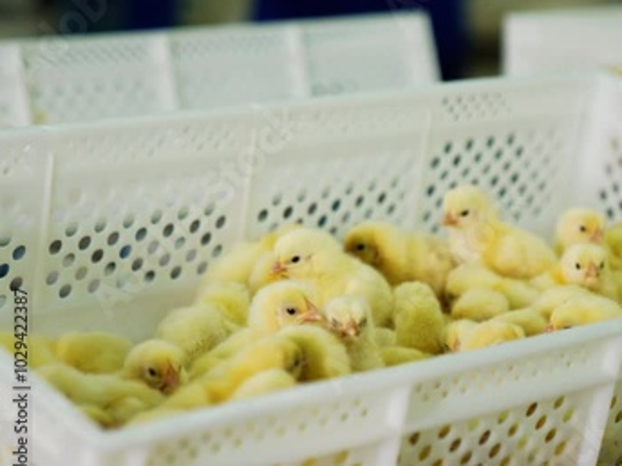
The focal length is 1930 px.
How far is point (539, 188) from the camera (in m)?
1.493
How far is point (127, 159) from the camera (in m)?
1.242
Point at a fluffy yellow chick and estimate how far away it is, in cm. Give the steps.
Position in the image: (264, 320)
Edge pixels: (192, 371), (310, 288)
Apparent size = √((310 − 192)² + (371 − 288)²) = 144 px
True size ≈ 8.5 cm
Depth = focal length × true size ÷ apparent size = 1930 × 8.5 ÷ 144 = 113.9 cm
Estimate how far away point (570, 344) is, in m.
1.018
